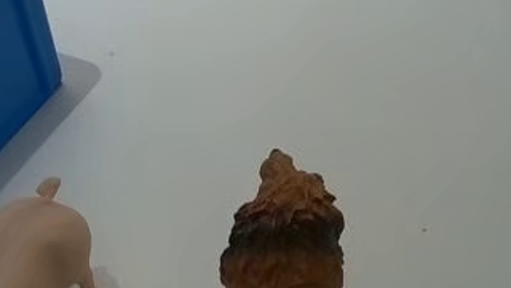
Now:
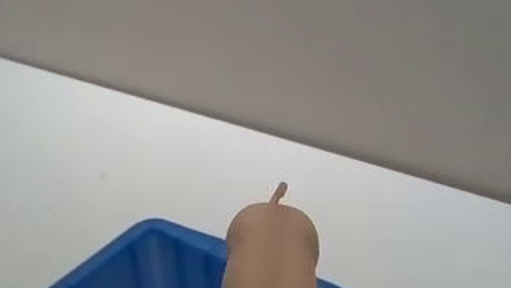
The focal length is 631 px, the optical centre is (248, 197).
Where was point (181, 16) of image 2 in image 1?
out of view
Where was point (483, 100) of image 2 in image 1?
out of view
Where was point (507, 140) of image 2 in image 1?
out of view
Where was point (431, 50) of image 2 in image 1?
out of view
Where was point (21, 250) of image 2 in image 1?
out of view
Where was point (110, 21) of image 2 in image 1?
out of view
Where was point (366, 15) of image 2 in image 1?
out of view
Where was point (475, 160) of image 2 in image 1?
out of view
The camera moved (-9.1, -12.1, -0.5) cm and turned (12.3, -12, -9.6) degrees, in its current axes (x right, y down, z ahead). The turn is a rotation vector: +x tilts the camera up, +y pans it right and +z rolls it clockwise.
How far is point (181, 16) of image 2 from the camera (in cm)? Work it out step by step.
Same point in image 1: out of view, so can't triangulate
Estimated depth ≈ 59.8 cm
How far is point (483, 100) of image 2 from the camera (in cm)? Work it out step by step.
Same point in image 1: out of view, so can't triangulate
Estimated depth ≈ 47.6 cm
